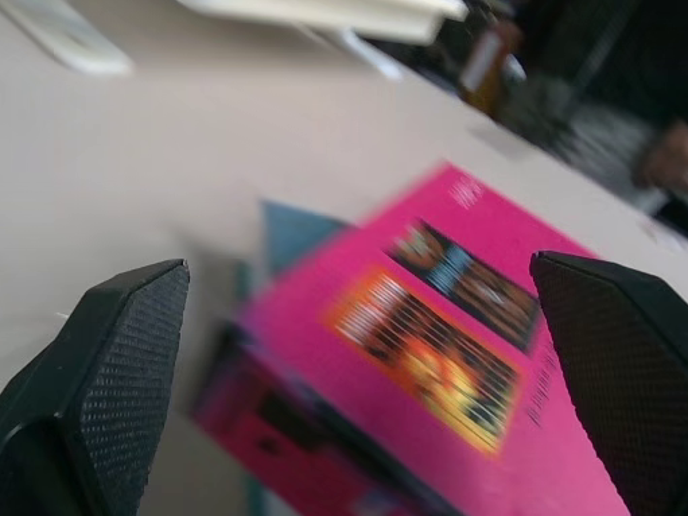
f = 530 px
> Estimate the camera's range to the book at (449, 357). Report lengths in inches. Tell me briefly.
About 5.5 in.
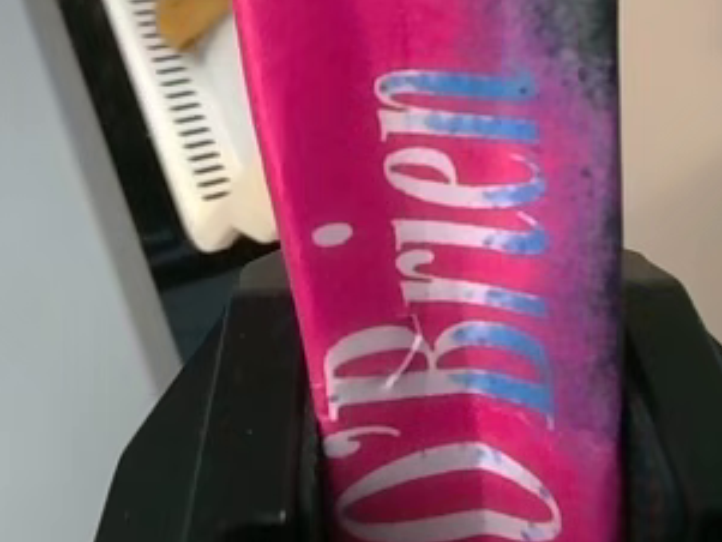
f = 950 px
> Estimate the camera's range to the bright pink paperback book at (432, 106). Report lengths in inches. Tell me briefly.
About 2.4 in.
